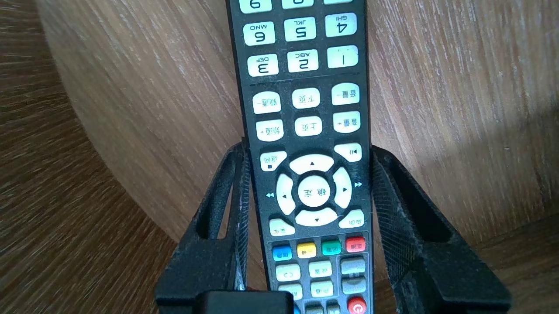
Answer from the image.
Which one is closer up, pixel [171, 157] or pixel [239, 52]? Pixel [239, 52].
Pixel [111, 234] or pixel [323, 30], which one's closer? Pixel [323, 30].
depth from camera for pixel [358, 129] 4.1 inches.
i need the depth for pixel [16, 213] 4.0 inches.
What's the 3D distance pixel [323, 30] to pixel [111, 234]? 5.3 inches.
Can you tell how far pixel [5, 284] is from the camera? 3.6 inches.
Not the pixel distance, the real one: how far is pixel [358, 129] from pixel [239, 52]? 2.0 inches.
